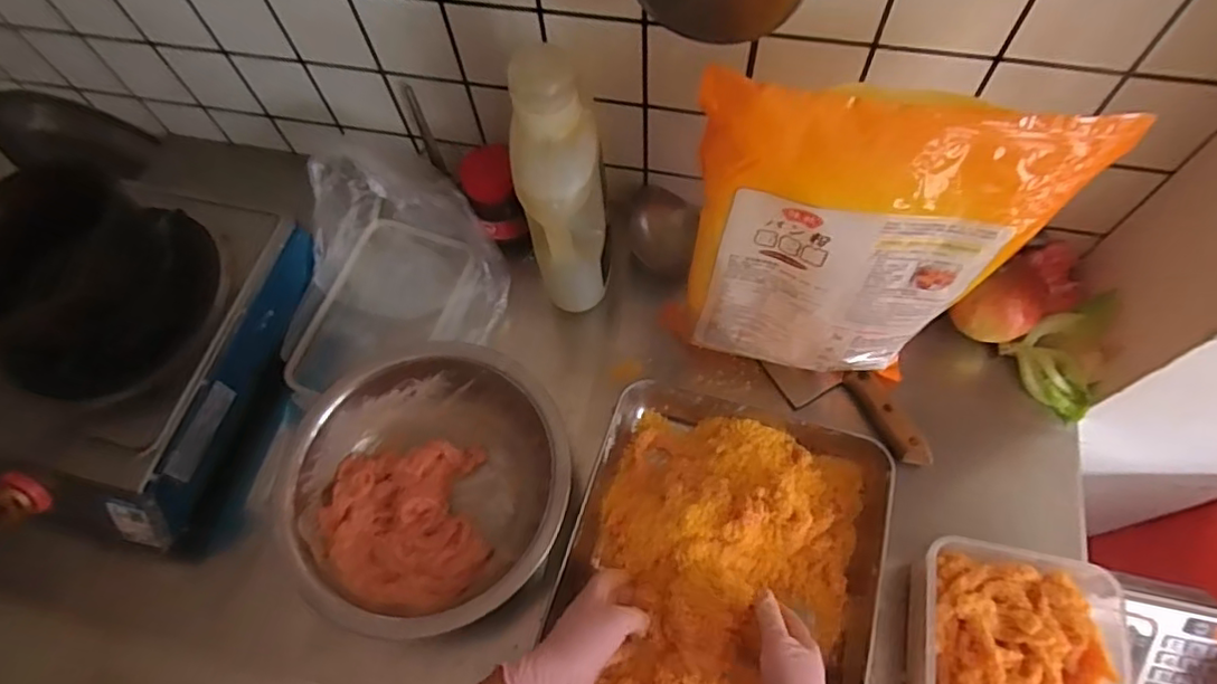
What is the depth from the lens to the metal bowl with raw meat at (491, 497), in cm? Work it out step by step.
Edge pixels: (420, 343), (420, 639)
Real size across the line of sight ≈ 30.1 cm
Size in the image = 639 − 343 = 296 px
Focal length ≈ 650 px
Distance = focal length × real size ÷ size in the image = 650 × 30.1 ÷ 296 = 66.1 cm
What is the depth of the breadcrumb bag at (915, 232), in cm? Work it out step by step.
Edge pixels: (701, 76), (1152, 126)
Real size across the line of sight ≈ 37.6 cm
Size in the image = √((1152 − 701)² + (126 − 76)²) = 454 px
Distance = focal length × real size ÷ size in the image = 650 × 37.6 ÷ 454 = 53.8 cm
